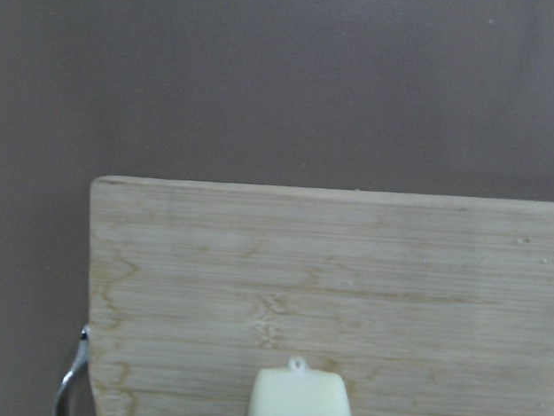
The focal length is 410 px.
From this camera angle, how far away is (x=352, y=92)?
0.170 meters

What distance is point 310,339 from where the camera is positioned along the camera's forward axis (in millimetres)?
161

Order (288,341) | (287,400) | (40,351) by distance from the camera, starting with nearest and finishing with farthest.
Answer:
(287,400)
(288,341)
(40,351)

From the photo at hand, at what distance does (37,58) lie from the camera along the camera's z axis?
0.174 metres

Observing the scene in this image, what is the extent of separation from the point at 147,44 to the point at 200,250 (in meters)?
0.089

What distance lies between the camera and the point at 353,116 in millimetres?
171

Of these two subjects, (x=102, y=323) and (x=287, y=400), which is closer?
(x=287, y=400)

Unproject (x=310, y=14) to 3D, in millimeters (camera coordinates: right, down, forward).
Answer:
(14, -79, 167)

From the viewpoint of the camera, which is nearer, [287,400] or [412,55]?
[287,400]

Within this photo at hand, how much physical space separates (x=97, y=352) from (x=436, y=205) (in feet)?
0.478

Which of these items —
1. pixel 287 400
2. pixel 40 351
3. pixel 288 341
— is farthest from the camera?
pixel 40 351

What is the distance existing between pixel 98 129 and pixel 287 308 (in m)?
0.109

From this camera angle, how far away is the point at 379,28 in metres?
0.167

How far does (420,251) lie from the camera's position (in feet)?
0.514

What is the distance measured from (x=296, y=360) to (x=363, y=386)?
0.029 metres

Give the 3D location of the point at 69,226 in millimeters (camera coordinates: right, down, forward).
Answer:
(-91, 8, 180)

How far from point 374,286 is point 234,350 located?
6.1 cm

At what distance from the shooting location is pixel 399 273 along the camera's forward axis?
15.8cm

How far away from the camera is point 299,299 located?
0.160 meters

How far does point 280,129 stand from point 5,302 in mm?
145

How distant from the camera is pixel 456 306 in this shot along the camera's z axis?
158 mm

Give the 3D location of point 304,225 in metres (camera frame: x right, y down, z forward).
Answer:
(0.011, 0.007, 0.158)

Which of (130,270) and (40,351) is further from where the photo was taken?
(40,351)
